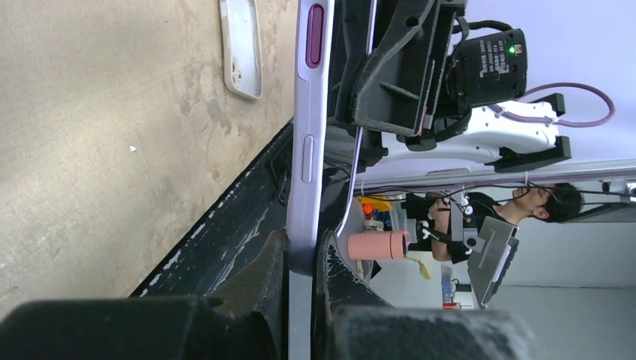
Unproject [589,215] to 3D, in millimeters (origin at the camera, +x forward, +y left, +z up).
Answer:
(723, -605, -74)

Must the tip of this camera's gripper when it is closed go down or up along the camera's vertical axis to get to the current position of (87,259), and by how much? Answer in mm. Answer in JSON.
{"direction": "down", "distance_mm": 29}

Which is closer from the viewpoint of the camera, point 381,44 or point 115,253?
point 381,44

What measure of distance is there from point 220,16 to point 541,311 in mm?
3535

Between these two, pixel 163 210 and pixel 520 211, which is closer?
pixel 163 210

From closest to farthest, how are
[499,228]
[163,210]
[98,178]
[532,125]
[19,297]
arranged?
[19,297] < [98,178] < [163,210] < [532,125] < [499,228]

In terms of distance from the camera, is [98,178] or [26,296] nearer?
[26,296]

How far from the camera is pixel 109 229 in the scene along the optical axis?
0.246 meters

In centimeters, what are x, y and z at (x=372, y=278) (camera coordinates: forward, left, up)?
(324.7, -50.0, -96.1)

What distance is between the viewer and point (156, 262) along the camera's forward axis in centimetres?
28.3

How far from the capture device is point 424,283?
3040mm

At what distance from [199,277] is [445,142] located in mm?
367

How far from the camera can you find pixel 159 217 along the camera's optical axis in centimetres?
29.0

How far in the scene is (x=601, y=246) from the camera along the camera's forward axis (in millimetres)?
2635

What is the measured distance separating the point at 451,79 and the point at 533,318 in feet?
11.134

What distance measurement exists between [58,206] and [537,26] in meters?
0.754

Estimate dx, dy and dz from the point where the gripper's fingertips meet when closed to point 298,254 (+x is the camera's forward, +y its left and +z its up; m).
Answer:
(-0.037, 0.000, 0.000)

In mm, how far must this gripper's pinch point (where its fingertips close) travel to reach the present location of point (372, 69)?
87

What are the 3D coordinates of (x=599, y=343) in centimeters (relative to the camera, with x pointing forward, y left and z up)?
(258.3, -223.8, -129.2)

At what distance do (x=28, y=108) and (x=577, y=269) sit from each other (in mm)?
3683

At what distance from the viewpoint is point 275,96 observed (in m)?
0.517

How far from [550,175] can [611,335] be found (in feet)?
9.514

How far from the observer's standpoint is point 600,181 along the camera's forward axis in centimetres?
71.8

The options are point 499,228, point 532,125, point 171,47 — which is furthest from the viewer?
point 499,228

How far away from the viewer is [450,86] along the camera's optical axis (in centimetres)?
27.7

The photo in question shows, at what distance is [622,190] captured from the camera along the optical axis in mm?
696

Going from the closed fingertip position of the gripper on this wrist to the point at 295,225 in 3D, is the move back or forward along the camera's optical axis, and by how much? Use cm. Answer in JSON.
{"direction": "back", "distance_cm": 2.8}
